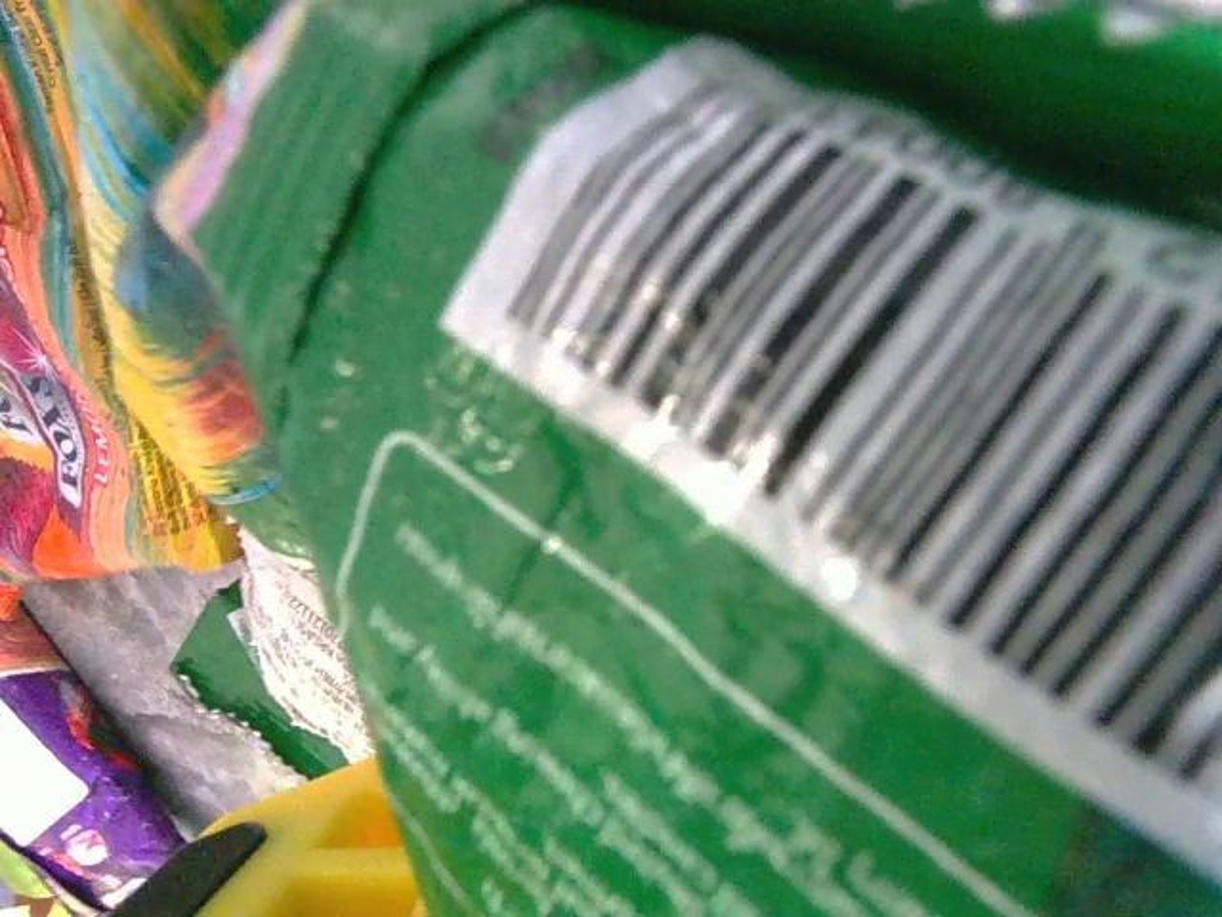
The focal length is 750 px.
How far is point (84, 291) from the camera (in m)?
0.115
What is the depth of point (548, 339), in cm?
5.1
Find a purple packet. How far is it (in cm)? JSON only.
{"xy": [83, 812], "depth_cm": 22.5}
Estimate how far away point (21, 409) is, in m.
0.141
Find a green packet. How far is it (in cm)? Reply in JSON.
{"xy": [214, 660], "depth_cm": 19.5}
